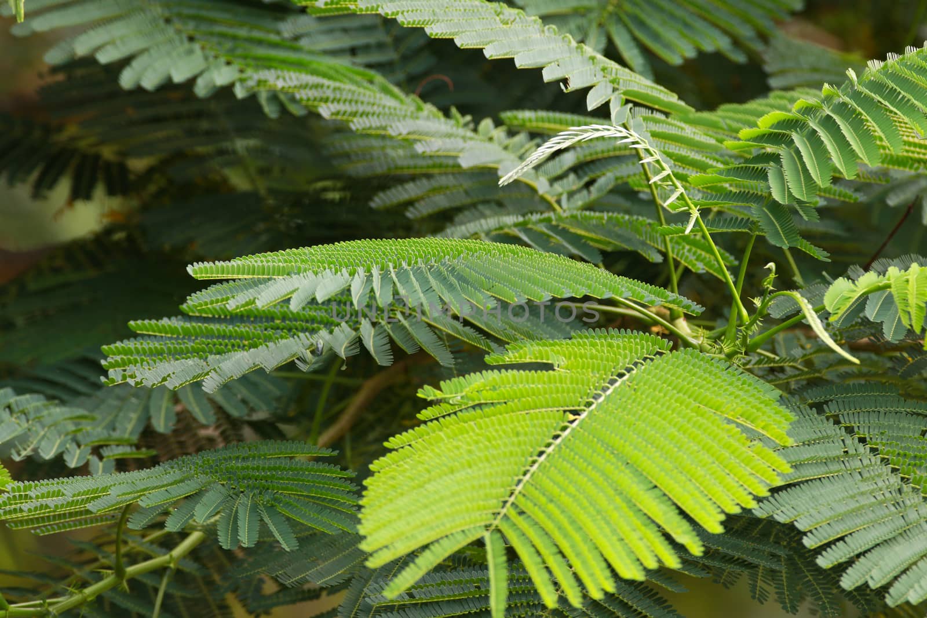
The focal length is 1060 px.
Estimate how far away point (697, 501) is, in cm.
36.9
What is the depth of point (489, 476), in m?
0.370
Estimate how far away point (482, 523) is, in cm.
35.7
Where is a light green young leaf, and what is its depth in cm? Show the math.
Location: (818, 325)
Edge pixels: (790, 292), (857, 364)
Span in pixels = sqrt((857 - 790)**2 + (364 - 292)**2) = 98 px
Physical span ~ 3.9 cm
Distance = focal length * physical span / span in pixels = 1060 * 3.9 / 98 = 42.2 cm
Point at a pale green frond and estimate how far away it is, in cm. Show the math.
Location: (574, 460)
Edge pixels: (362, 501), (789, 416)
Span in pixels = sqrt((789 - 362)**2 + (501 - 416)**2) = 435 px
Physical span ~ 15.7 cm
Distance = focal length * physical span / span in pixels = 1060 * 15.7 / 435 = 38.3 cm
